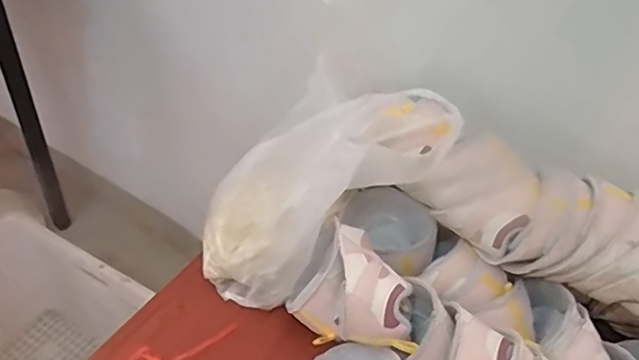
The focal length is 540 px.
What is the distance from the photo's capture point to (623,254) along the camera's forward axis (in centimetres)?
50.6

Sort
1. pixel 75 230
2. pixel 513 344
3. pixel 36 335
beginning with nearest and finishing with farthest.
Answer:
pixel 513 344, pixel 36 335, pixel 75 230

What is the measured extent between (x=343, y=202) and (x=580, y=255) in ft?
0.890

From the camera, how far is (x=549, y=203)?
20.76 inches

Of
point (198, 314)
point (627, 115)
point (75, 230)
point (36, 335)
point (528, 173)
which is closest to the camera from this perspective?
point (528, 173)

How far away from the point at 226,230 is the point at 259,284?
0.069 meters

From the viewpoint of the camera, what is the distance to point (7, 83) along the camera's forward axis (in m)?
1.085

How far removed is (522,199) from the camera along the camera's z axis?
20.98 inches

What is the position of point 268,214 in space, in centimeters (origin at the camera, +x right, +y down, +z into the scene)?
(-5.5, 3.8, 58.3)

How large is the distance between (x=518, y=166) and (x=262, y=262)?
0.289 m

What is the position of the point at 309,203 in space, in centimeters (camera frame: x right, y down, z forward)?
(-1.1, 2.4, 55.6)

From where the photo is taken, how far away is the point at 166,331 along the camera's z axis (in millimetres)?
577

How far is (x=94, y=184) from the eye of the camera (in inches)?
53.77

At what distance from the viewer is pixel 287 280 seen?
57.9cm

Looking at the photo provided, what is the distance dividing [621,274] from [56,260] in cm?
90.1

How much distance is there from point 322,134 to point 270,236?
126 mm

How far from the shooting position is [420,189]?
22.95 inches

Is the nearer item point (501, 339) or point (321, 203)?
point (501, 339)

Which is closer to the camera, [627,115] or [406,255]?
[406,255]

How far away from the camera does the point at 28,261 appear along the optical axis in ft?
3.209

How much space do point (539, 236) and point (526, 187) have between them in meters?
0.051

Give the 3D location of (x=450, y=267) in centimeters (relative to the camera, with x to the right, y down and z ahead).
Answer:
(13.9, 9.3, 57.0)
